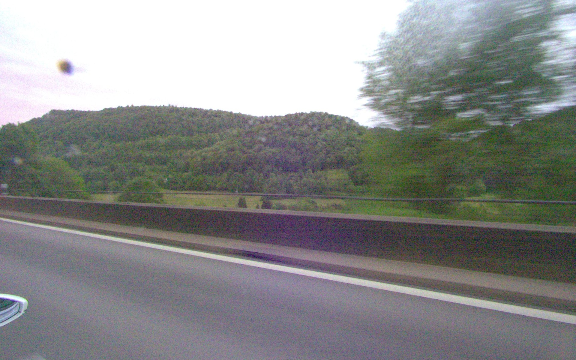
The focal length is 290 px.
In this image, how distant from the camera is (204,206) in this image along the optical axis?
840cm

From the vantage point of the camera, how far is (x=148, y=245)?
7.52 m

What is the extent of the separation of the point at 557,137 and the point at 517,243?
28.7m

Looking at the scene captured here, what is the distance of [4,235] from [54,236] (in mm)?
1556

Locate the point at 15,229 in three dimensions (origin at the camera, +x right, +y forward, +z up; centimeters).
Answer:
(-920, 991, -143)

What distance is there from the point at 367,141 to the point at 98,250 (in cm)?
3478

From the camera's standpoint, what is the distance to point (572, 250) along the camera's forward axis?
4089 millimetres

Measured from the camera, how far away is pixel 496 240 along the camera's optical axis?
454cm

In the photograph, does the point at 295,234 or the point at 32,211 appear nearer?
the point at 295,234

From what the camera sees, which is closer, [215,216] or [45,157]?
[215,216]

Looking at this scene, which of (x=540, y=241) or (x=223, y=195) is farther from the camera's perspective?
(x=223, y=195)

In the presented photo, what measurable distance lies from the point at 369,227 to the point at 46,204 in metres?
14.6

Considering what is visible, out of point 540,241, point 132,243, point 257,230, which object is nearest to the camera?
point 540,241

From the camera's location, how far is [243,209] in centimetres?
752

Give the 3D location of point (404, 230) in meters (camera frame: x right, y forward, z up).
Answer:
(2.05, 5.22, -0.77)

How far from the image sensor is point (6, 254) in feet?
21.2

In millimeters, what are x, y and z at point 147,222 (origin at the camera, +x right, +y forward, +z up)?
(-4437, 9283, -1116)

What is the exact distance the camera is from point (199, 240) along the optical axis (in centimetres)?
728

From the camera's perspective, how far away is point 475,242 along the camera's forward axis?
4.67 meters

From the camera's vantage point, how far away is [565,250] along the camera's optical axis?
162 inches

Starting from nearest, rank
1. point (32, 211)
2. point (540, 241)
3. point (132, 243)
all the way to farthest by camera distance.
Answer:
point (540, 241) < point (132, 243) < point (32, 211)

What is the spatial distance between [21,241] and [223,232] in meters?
5.49

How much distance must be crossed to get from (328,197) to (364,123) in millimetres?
22427
